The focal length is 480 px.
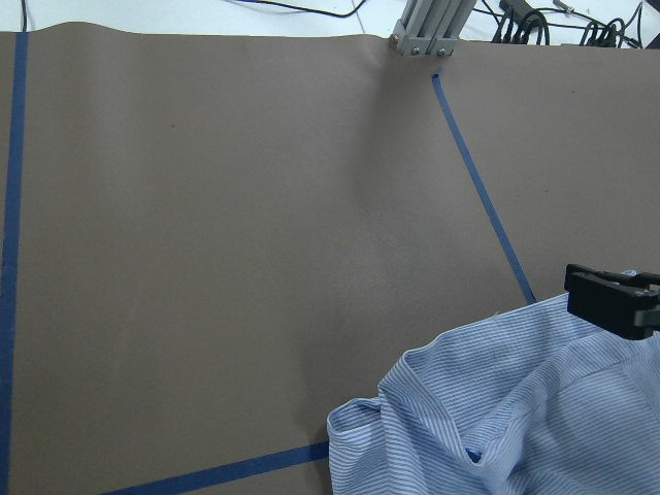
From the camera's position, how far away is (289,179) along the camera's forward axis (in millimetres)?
417

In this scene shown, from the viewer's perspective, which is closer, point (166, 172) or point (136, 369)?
point (136, 369)

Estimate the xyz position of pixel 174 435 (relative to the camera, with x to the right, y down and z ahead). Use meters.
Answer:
(-0.099, 0.118, 0.304)

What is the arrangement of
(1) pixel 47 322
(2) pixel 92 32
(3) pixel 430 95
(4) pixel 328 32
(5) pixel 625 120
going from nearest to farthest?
(1) pixel 47 322, (2) pixel 92 32, (3) pixel 430 95, (5) pixel 625 120, (4) pixel 328 32

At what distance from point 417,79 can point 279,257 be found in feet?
0.880

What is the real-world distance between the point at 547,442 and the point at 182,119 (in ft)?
1.287

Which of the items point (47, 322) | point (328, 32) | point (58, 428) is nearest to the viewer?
point (58, 428)

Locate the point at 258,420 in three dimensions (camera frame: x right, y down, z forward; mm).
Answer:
(-48, 113, 319)

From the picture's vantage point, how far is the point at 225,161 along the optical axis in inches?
16.21

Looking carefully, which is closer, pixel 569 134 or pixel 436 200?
pixel 436 200

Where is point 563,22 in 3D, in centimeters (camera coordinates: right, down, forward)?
(40.7, -39.9, 83.5)

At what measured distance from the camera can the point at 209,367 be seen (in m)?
0.328

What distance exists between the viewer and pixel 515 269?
0.426m

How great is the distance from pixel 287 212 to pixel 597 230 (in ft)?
1.011

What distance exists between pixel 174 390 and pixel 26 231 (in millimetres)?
160

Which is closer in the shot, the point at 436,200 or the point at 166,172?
the point at 166,172

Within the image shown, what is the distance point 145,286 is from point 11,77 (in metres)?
0.226

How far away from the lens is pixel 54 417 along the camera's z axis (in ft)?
0.964

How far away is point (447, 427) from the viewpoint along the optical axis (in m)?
0.313

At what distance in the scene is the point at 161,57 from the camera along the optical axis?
0.450m

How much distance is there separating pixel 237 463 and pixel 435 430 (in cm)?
13.0

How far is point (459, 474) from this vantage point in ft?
1.043

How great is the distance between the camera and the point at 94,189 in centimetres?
37.2
